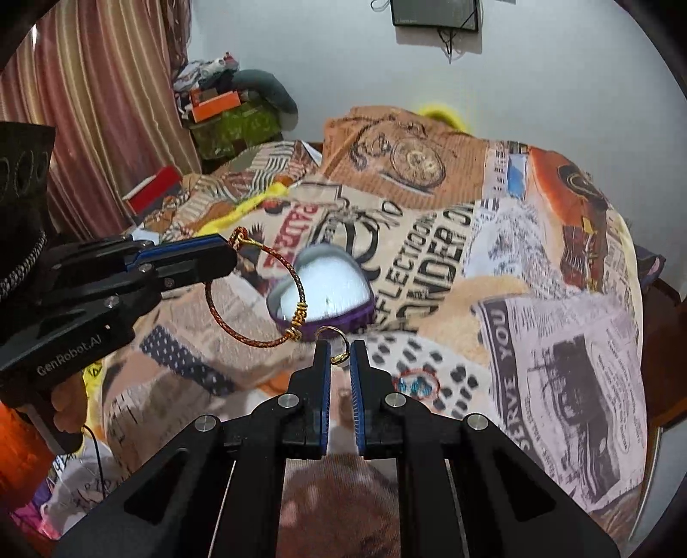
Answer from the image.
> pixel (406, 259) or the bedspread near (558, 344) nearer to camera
The bedspread near (558, 344)
